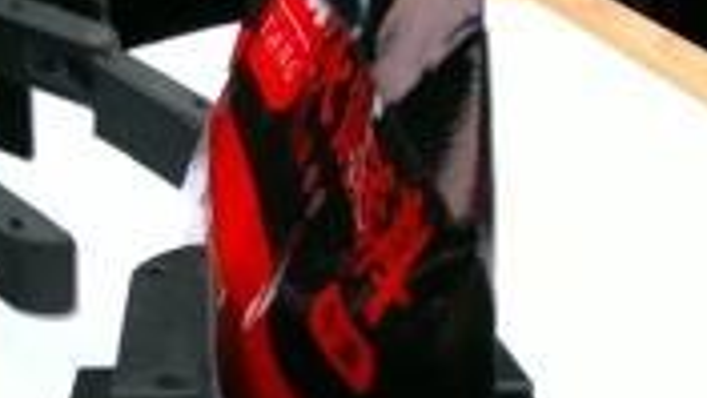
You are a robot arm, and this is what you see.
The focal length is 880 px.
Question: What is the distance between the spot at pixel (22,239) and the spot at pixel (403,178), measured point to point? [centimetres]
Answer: Roughly 11 cm

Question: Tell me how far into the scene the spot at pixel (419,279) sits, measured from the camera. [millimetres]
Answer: Roughly 70 mm

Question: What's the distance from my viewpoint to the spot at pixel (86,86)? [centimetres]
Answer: Roughly 22 cm

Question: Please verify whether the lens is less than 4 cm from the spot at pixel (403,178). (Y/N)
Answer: N

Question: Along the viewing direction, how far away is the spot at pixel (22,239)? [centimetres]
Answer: Roughly 16 cm

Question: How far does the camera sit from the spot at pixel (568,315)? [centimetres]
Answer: Roughly 40 cm

